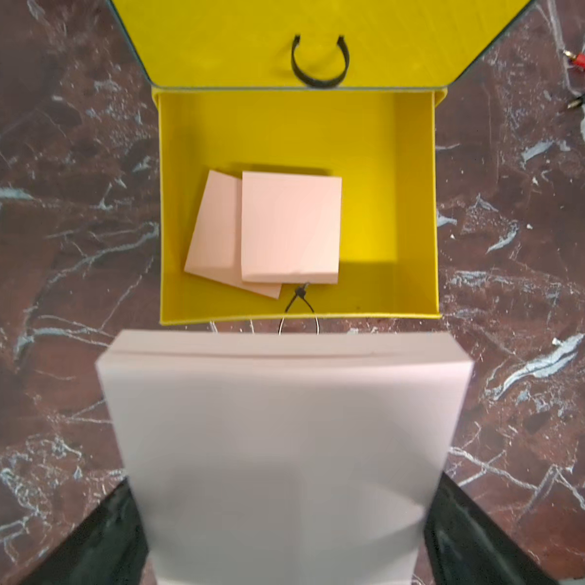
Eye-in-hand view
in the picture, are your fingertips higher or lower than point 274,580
higher
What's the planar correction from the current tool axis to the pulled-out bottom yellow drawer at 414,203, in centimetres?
right: 10.0 / up: 3.2
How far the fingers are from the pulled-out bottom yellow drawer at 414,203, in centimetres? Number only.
21.6
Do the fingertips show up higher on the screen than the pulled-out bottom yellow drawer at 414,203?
no
